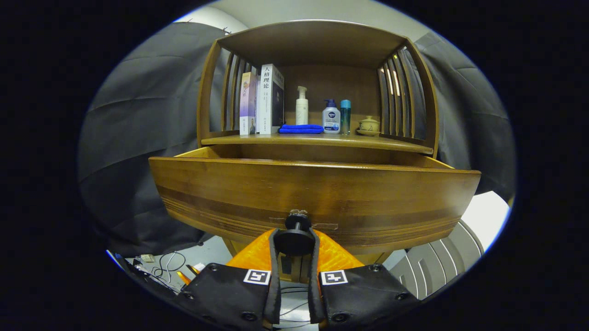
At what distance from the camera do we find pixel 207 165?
155 mm

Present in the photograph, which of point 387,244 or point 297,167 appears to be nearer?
point 297,167

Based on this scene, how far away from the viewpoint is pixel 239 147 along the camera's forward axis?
0.40 metres

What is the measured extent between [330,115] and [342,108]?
58 millimetres

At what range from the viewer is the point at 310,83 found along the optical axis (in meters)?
0.53

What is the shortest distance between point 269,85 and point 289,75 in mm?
261

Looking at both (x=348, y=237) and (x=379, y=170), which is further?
(x=348, y=237)

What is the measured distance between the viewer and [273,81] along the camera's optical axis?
37.5 cm

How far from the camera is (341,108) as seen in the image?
46.6 centimetres

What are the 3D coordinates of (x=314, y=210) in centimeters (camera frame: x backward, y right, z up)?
(-15.8, 1.8, -4.9)

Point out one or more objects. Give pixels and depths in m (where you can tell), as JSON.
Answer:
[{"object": "small lidded cup", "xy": [369, 124], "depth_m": 0.462}, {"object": "blue-capped lotion bottle", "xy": [331, 118], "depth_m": 0.465}, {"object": "round knob", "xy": [297, 232]}, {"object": "countertop", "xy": [317, 139], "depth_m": 0.269}, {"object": "white pump bottle", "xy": [301, 106], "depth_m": 0.469}, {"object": "folded blue cloth", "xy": [301, 129], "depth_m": 0.437}]

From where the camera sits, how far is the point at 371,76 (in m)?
0.47

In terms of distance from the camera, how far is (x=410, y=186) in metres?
0.14

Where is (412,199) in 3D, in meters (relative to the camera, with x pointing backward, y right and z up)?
(-0.143, 0.140, -0.040)

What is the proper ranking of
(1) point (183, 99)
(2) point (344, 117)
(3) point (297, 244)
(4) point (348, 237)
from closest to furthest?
(3) point (297, 244), (4) point (348, 237), (2) point (344, 117), (1) point (183, 99)

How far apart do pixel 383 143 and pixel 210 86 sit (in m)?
0.43

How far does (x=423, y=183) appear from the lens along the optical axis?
0.14 meters

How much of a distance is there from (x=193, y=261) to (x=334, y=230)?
3.555 ft
